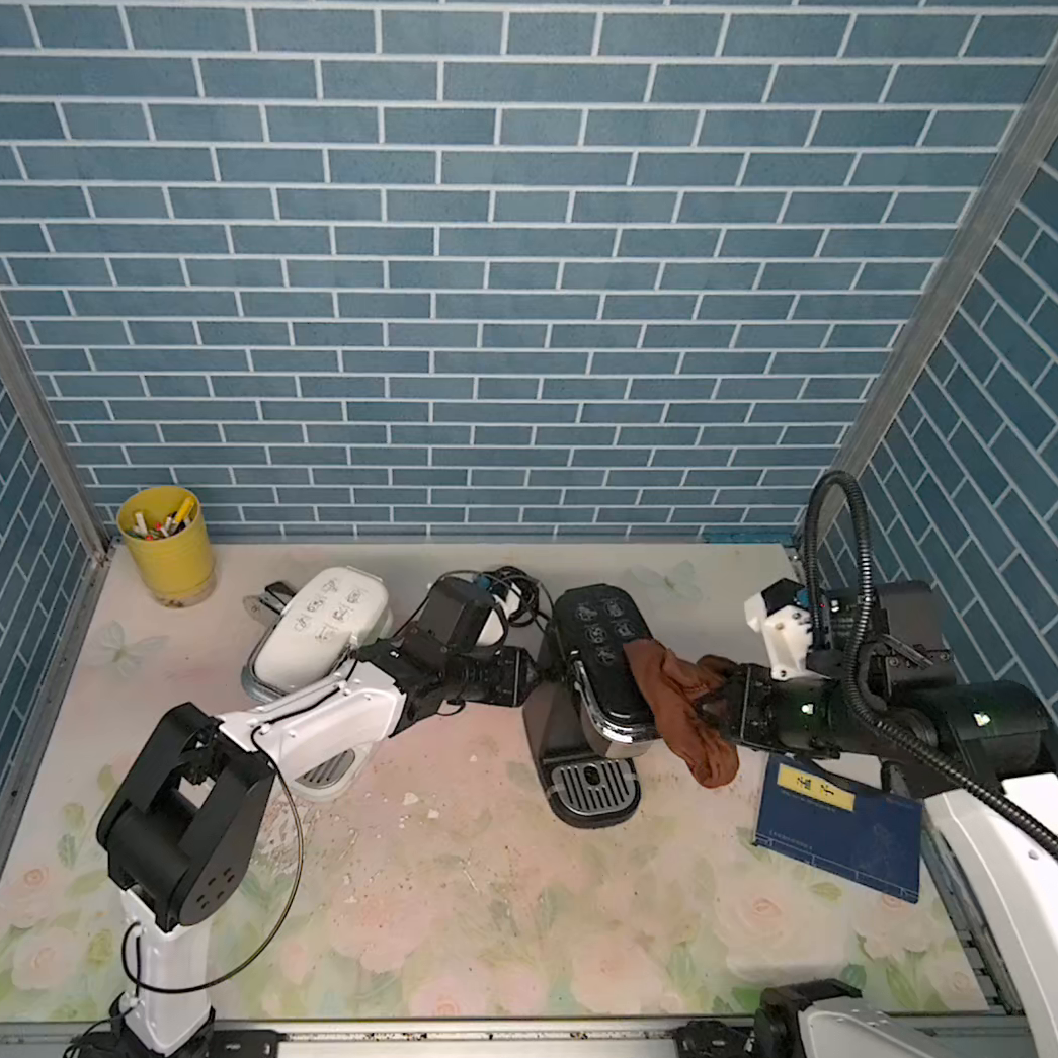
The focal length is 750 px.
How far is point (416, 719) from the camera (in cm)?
68.9
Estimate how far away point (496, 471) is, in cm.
116.8
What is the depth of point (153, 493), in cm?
107.7
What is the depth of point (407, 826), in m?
0.922
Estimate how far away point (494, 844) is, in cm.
91.2
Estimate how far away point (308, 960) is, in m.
0.823
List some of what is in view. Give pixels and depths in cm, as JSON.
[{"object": "yellow pen cup", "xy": [166, 534], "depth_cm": 103.9}]
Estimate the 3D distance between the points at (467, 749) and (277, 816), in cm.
25.8
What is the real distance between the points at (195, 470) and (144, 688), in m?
0.350
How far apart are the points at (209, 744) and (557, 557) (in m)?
0.813
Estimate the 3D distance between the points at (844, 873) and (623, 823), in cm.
26.3
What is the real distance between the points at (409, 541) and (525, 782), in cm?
50.0
